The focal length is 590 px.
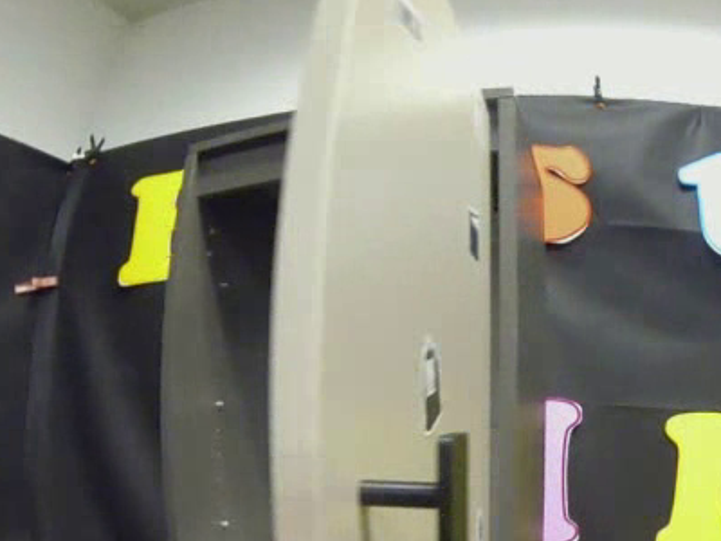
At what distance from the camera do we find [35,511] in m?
0.978

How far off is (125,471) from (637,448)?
3.011 feet

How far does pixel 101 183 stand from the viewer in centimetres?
135.2

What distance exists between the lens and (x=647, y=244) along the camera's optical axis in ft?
2.785

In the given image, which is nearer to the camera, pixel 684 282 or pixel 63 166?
pixel 684 282

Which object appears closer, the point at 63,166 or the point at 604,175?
the point at 604,175

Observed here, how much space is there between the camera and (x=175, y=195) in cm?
125.7

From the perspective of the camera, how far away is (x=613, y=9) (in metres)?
1.155

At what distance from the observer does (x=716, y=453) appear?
2.250 feet

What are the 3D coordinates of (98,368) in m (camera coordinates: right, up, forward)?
(-0.548, -0.190, 1.096)

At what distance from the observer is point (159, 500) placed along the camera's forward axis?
948mm

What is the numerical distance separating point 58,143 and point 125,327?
76.5 cm

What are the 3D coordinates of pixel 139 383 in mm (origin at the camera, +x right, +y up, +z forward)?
(-438, -220, 1058)

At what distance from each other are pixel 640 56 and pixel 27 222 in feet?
4.675

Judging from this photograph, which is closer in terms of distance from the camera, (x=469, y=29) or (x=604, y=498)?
(x=604, y=498)

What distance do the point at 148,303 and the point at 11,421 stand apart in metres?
0.405

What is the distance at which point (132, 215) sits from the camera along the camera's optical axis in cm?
126.1
